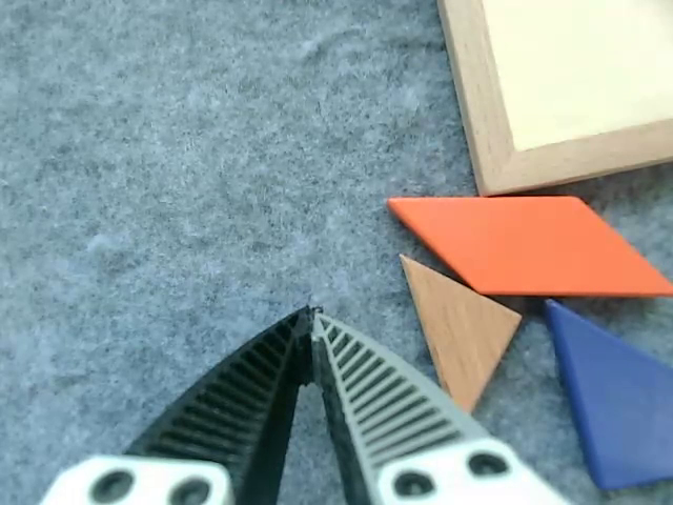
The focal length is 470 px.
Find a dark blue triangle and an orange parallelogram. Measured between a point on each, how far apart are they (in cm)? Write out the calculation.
Dark blue triangle: pixel (620, 404), depth ≈ 11.4 cm
Orange parallelogram: pixel (526, 245), depth ≈ 12.0 cm
Difference across the image ≈ 4.3 cm
Depth difference = 12.0 − 11.4 = 0.6 cm
Distance = √(difference across the image² + depth difference²) = √(4.3² + 0.6²) = 4.3 cm
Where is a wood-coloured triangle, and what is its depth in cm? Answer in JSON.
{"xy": [460, 329], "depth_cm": 12.0}
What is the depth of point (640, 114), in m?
0.12
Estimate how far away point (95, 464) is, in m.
0.07
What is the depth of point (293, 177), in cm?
13.8
